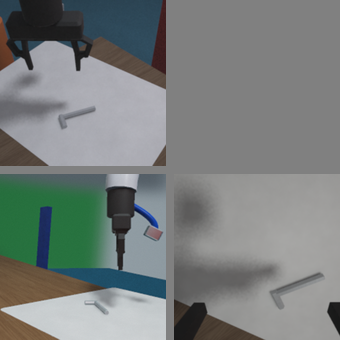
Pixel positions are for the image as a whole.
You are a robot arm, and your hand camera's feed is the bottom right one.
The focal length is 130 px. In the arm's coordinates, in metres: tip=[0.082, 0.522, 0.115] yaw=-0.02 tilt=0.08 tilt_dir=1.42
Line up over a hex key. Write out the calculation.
Hex key: at (294, 287)
Where the gripper would land: (266, 261)
Error right in the picture ~ 0.037 m
Error up in the picture ~ -0.034 m
Picture right, in the arm's axes = (cos(yaw), sin(yaw)) = (cos(-0.02), sin(-0.02)) = (1.000, -0.020)
Picture up, in the arm's axes = (-sin(yaw), cos(yaw)) = (0.020, 1.000)
Move = error right * picture right + error up * picture up = 0.037 * (1.000, -0.020) + (-0.034) * (0.020, 1.000) = (0.036, -0.035) m
Target = tip + move = (0.082, 0.522) + (0.036, -0.035) = (0.118, 0.487) m
Length of the move = sqrt(0.036**2 + (-0.035)**2) = 0.050 m
Lined up already (within 0.02 m)? 0.050 >= 0.02, so no
